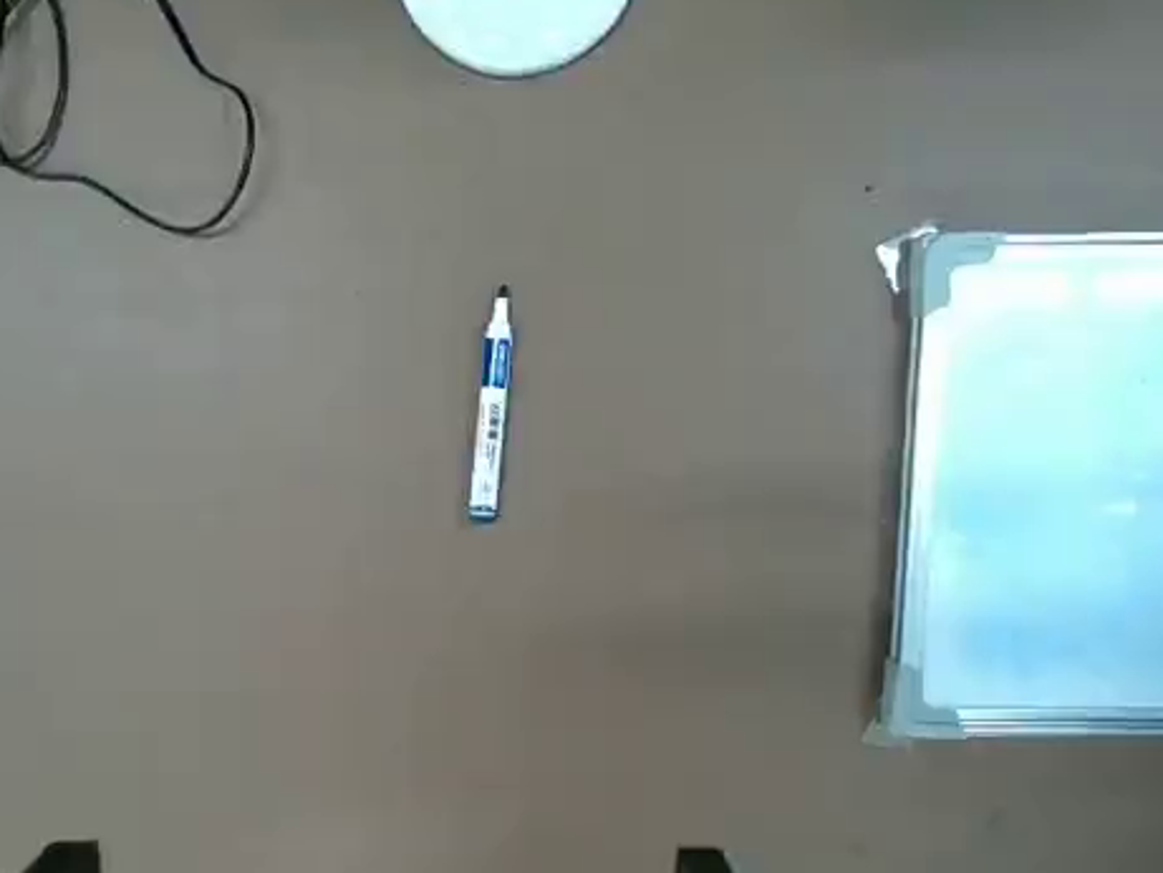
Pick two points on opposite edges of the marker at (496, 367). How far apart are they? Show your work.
Physical span ≈ 13.6 cm
Edge pixels: (482, 519), (504, 285)
Span in pixels = √((504 − 482)² + (519 − 285)²) = 235 px
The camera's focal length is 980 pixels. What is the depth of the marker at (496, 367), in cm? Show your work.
Distance = focal length × physical span ÷ span in pixels = 980 × 13.6 ÷ 235 = 56.7 cm
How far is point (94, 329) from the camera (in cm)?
57.9
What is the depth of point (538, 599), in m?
0.595
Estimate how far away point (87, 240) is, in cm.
57.2
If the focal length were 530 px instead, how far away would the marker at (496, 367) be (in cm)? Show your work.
Distance = focal length × physical span ÷ span in pixels = 530 × 13.6 ÷ 235 = 30.7 cm
